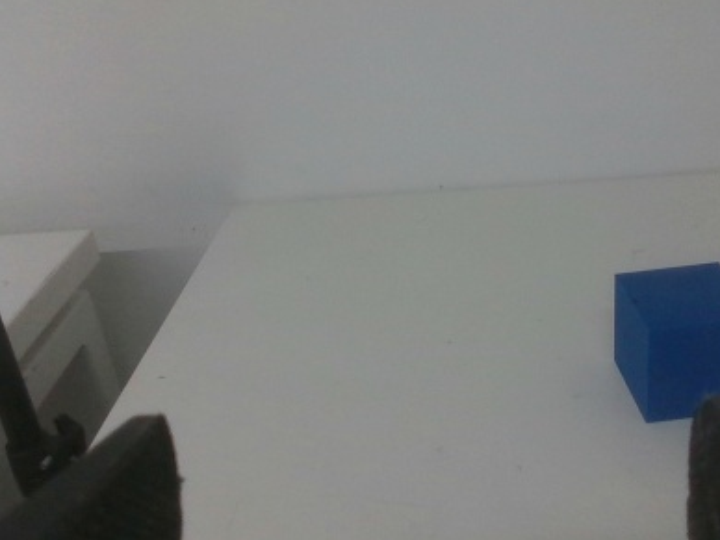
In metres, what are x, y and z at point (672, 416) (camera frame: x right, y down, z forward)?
(0.142, 0.067, 0.377)

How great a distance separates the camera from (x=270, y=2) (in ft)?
1.936

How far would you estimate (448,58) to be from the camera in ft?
1.951

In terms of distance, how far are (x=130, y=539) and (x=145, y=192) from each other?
599 mm

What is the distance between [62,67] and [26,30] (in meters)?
0.034

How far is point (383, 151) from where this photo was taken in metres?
0.637

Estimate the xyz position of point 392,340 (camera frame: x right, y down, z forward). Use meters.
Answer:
(0.018, 0.040, 0.473)

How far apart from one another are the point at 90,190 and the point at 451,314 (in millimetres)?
342

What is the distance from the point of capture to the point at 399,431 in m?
0.402

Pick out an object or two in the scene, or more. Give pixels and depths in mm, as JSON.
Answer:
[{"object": "blue cube", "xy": [689, 340], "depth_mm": 356}]

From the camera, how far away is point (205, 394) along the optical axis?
0.452 metres

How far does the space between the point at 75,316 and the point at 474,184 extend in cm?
31.4

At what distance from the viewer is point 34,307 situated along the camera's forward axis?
57.2 centimetres

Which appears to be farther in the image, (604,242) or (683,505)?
(604,242)

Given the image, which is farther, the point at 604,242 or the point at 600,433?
the point at 604,242

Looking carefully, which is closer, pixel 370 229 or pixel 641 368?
pixel 641 368

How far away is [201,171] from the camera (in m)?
0.663

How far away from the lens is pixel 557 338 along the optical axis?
0.451 m
